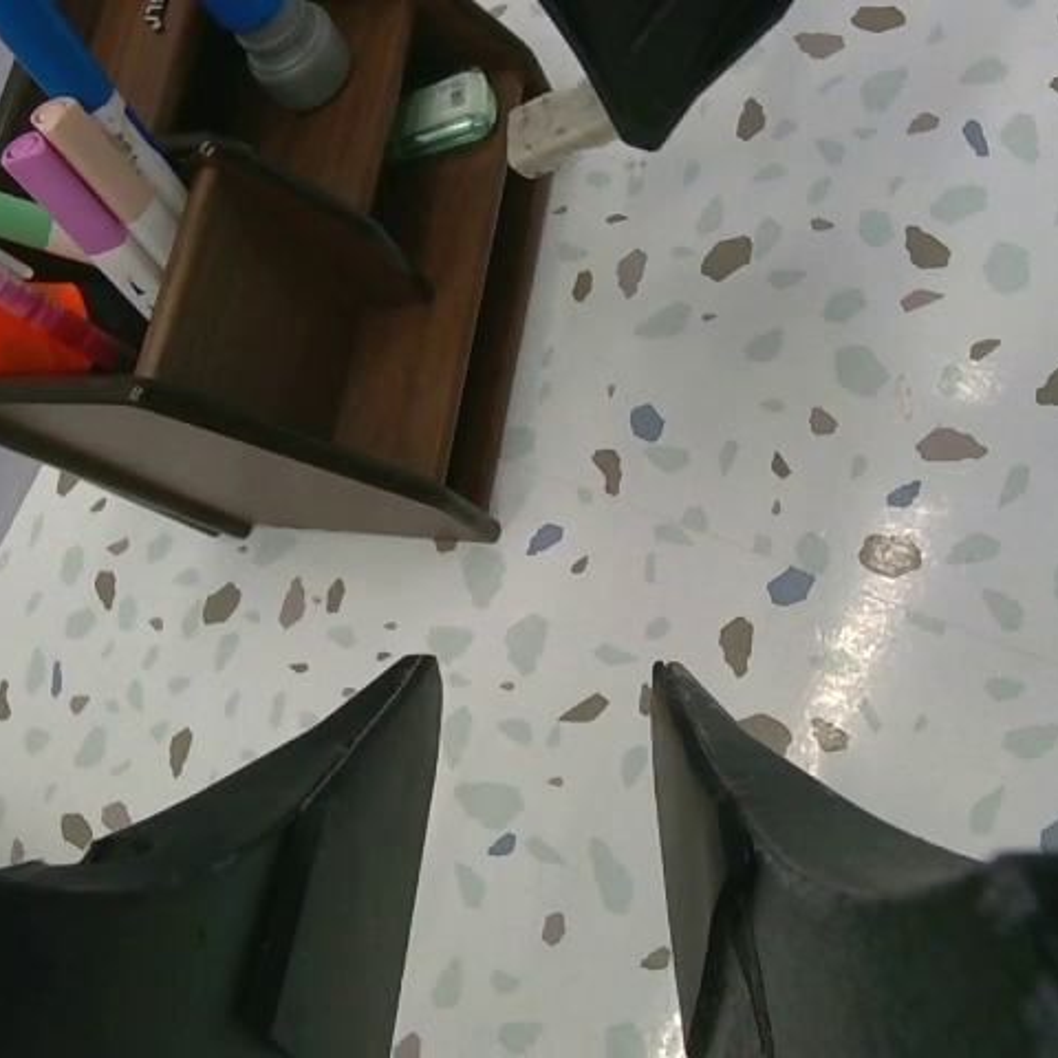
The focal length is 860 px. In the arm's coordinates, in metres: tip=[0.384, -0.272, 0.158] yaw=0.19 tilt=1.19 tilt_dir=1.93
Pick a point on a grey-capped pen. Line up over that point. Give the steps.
Grey-capped pen: pixel (292, 42)
Going straight down, the gripper lands at: (736, 743)
Error right in the image ≈ -0.108 m
Error up in the image ≈ 0.216 m
Image right, in the arm's axes = (cos(yaw), sin(yaw)) = (cos(0.19), sin(0.19)) = (0.982, 0.189)
Image up, in the arm's axes = (-sin(yaw), cos(yaw)) = (-0.189, 0.982)
Move = error right · image right + error up · image up = -0.108 · (0.982, 0.189) + 0.216 · (-0.189, 0.982) = (-0.147, 0.192) m
Goal = tip + move = (0.384, -0.272) + (-0.147, 0.192) = (0.237, -0.080) m
Distance to move = √((-0.147)² + 0.192²) = 0.242 m
Lined up before moving (within 0.02 m)? 0.242 ≥ 0.02, so no
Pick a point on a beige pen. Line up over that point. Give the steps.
Beige pen: pixel (93, 144)
Going straight down, the gripper lands at: (736, 743)
Error right in the image ≈ -0.122 m
Error up in the image ≈ 0.141 m
Image right, in the arm's axes = (cos(yaw), sin(yaw)) = (cos(0.19), sin(0.19)) = (0.982, 0.189)
Image up, in the arm's axes = (-sin(yaw), cos(yaw)) = (-0.189, 0.982)
Move = error right · image right + error up · image up = -0.122 · (0.982, 0.189) + 0.141 · (-0.189, 0.982) = (-0.146, 0.115) m
Goal = tip + move = (0.384, -0.272) + (-0.146, 0.115) = (0.238, -0.157) m
Distance to move = √((-0.146)² + 0.115²) = 0.186 m
Lined up before moving (within 0.02 m)? 0.186 ≥ 0.02, so no
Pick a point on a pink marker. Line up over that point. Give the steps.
Pink marker: pixel (60, 188)
Going straight down, the gripper lands at: (736, 743)
Error right in the image ≈ -0.131 m
Error up in the image ≈ 0.130 m
Image right, in the arm's axes = (cos(yaw), sin(yaw)) = (cos(0.19), sin(0.19)) = (0.982, 0.189)
Image up, in the arm's axes = (-sin(yaw), cos(yaw)) = (-0.189, 0.982)
Move = error right · image right + error up · image up = -0.131 · (0.982, 0.189) + 0.130 · (-0.189, 0.982) = (-0.153, 0.103) m
Goal = tip + move = (0.384, -0.272) + (-0.153, 0.103) = (0.231, -0.169) m
Distance to move = √((-0.153)² + 0.103²) = 0.184 m
Lined up before moving (within 0.02 m)? 0.184 ≥ 0.02, so no
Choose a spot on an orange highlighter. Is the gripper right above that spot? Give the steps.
Orange highlighter: pixel (5, 331)
Going straight down, the gripper lands at: (736, 743)
Error right in the image ≈ -0.173 m
Error up in the image ≈ 0.109 m
Image right, in the arm's axes = (cos(yaw), sin(yaw)) = (cos(0.19), sin(0.19)) = (0.982, 0.189)
Image up, in the arm's axes = (-sin(yaw), cos(yaw)) = (-0.189, 0.982)
Move = error right · image right + error up · image up = -0.173 · (0.982, 0.189) + 0.109 · (-0.189, 0.982) = (-0.190, 0.074) m
Goal = tip + move = (0.384, -0.272) + (-0.190, 0.074) = (0.194, -0.198) m
Distance to move = √((-0.190)² + 0.074²) = 0.204 m
Lined up (within 0.02 m)? 0.204 ≥ 0.02, so no
